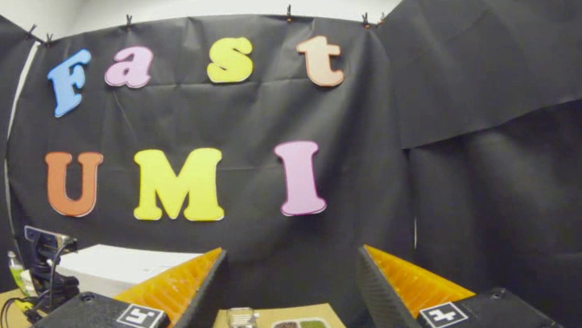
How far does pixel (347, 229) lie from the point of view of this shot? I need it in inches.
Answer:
about 37.8 in
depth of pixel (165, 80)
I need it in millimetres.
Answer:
about 953 mm
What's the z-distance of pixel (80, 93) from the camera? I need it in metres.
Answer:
about 0.819 m
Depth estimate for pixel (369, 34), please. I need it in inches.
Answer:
about 43.5 in
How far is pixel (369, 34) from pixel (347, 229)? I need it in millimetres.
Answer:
about 1056 mm
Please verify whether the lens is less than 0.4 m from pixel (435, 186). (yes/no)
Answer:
no
